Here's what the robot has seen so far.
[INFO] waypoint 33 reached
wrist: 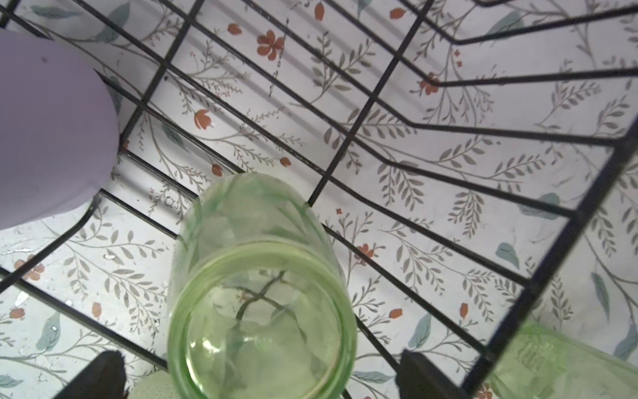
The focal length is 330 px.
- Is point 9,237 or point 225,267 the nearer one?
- point 225,267
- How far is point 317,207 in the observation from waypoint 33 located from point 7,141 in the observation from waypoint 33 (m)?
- 0.166 meters
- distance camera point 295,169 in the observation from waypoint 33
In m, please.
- 0.215 meters
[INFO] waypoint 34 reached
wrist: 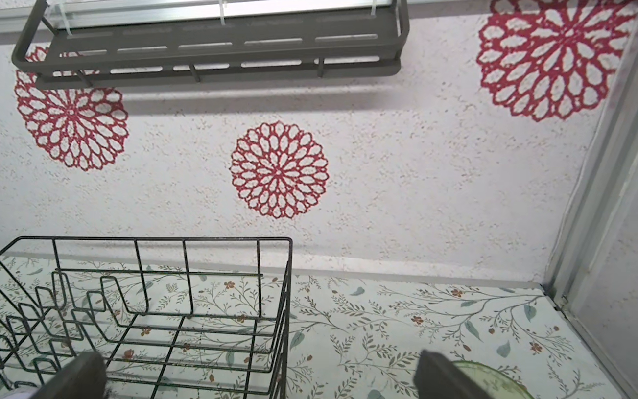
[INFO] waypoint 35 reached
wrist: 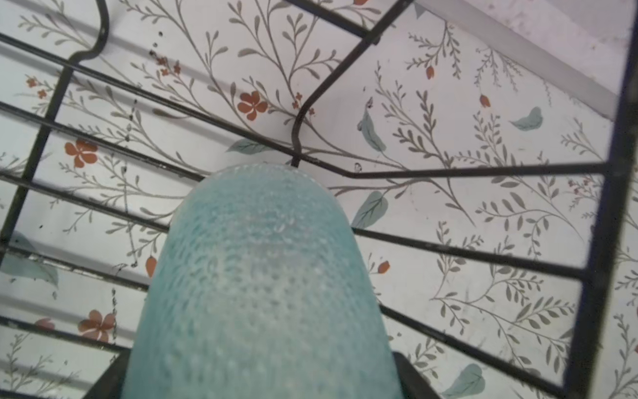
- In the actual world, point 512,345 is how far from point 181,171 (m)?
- 0.234 meters
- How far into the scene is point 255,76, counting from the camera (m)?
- 0.178 meters
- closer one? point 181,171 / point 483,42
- point 181,171
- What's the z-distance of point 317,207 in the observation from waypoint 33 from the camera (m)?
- 0.222 meters
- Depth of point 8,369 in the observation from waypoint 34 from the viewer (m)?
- 0.402 meters
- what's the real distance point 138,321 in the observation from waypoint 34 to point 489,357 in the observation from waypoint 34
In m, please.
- 0.499 meters
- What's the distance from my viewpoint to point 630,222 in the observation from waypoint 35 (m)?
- 0.286 meters
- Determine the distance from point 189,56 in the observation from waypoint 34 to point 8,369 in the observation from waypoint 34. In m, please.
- 0.479 meters
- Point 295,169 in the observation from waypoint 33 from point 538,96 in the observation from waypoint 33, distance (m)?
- 0.174 meters
